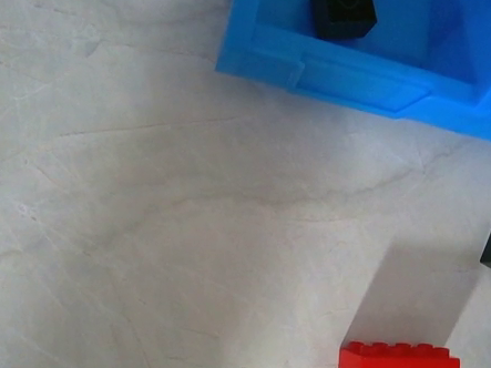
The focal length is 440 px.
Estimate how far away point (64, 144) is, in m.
0.234
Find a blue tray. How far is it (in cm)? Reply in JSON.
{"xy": [366, 89], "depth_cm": 24.2}
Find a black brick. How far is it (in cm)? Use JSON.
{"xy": [343, 8], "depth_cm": 25.3}
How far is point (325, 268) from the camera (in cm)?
26.9
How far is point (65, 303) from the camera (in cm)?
23.0
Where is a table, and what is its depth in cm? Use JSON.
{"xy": [145, 262], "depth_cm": 24.2}
